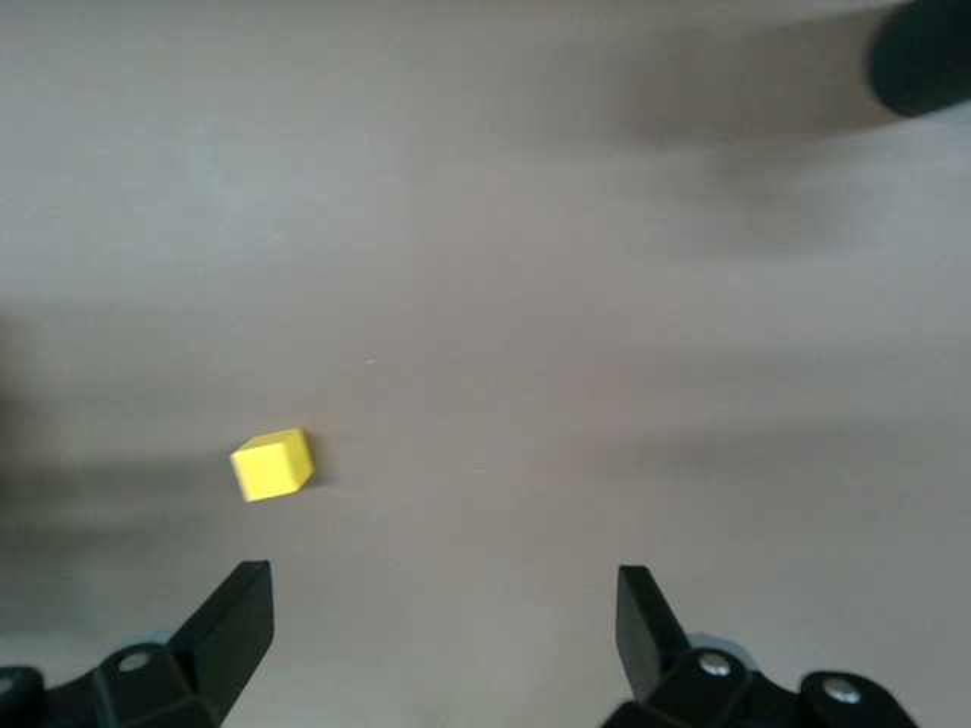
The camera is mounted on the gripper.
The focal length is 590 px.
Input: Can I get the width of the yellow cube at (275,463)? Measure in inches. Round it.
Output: 3
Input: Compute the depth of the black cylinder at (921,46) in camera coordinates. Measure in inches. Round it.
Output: 17
